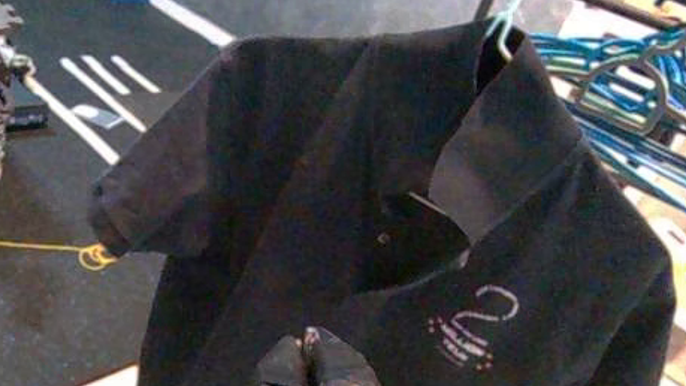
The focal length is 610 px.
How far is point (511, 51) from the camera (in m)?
0.415
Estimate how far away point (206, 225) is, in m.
0.554
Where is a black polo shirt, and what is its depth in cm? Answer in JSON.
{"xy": [401, 193], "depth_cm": 45.9}
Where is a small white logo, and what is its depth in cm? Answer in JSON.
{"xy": [461, 343], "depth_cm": 51.9}
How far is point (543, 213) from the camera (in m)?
0.435
